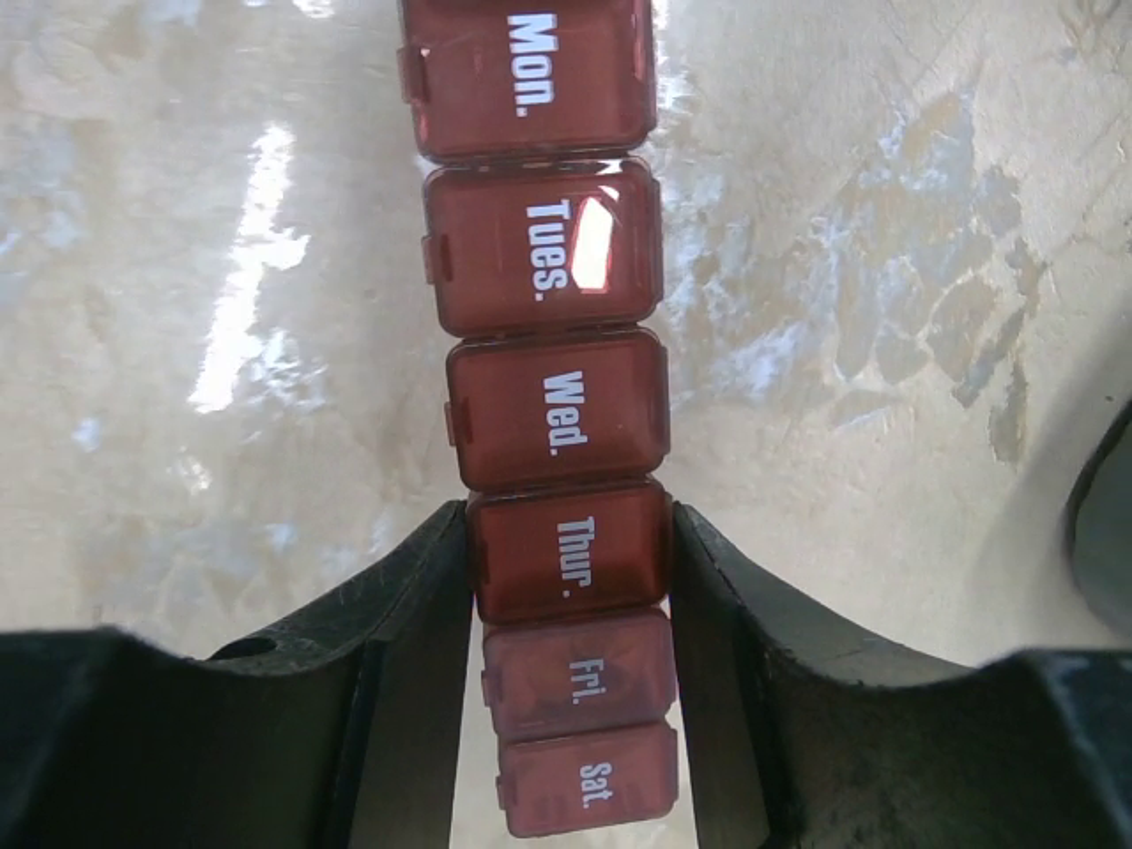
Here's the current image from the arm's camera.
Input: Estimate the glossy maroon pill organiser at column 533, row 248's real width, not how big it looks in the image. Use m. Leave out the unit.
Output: 0.027
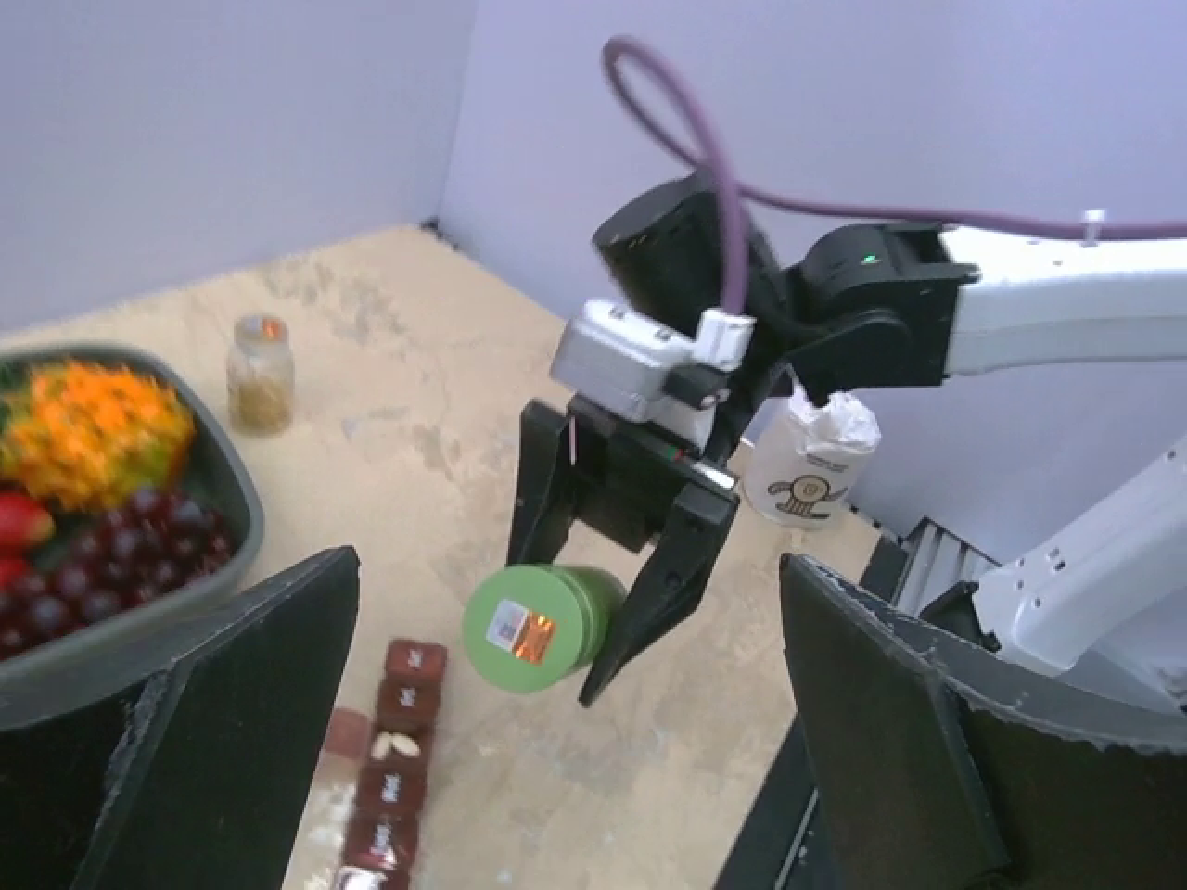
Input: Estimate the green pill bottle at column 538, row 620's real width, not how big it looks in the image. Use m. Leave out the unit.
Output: 0.061
